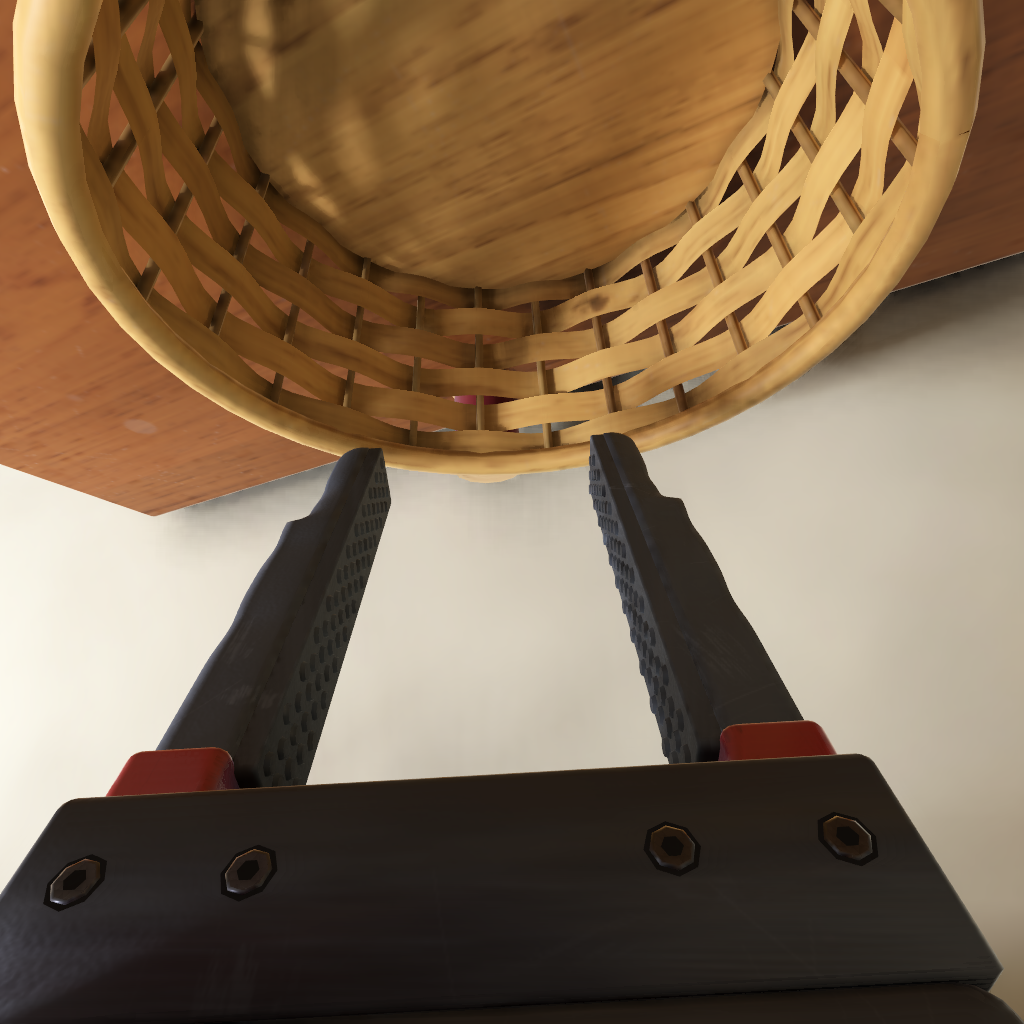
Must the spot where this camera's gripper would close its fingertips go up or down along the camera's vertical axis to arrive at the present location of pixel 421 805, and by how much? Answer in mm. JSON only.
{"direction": "down", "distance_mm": 39}

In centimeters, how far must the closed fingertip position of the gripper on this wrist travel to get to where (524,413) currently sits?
6.0

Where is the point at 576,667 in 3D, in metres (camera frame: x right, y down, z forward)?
(0.029, 0.069, 0.276)

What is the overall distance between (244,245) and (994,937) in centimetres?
30.4

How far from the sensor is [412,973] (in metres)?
0.047

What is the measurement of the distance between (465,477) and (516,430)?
0.032m

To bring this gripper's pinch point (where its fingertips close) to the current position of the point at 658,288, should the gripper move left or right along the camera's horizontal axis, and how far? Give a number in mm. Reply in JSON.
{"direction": "right", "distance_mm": 56}

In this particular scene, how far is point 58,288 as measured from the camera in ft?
0.742

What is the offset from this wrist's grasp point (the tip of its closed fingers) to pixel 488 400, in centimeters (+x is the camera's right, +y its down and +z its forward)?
(-0.4, -3.8, 10.8)

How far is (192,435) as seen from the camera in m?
0.326

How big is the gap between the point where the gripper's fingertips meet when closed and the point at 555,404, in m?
0.063

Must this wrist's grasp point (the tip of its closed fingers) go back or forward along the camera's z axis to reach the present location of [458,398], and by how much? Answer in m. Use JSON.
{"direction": "forward", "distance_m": 0.117}

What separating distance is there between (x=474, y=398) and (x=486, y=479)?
0.038m

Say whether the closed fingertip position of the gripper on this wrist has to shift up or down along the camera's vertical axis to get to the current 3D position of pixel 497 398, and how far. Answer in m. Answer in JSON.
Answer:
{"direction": "up", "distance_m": 0.039}

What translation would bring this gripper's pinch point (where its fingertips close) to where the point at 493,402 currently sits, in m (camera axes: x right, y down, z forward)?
(-0.002, -0.037, 0.109)

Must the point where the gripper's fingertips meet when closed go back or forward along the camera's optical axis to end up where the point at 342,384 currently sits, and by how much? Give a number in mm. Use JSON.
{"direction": "forward", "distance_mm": 38}

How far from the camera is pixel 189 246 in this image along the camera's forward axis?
159mm

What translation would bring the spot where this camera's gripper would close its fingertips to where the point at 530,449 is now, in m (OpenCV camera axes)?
(0.013, -0.010, 0.050)

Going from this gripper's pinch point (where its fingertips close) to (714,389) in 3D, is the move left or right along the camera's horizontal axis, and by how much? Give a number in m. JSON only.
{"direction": "right", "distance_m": 0.069}

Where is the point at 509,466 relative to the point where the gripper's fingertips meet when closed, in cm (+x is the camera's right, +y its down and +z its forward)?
(0.5, -0.4, 4.8)
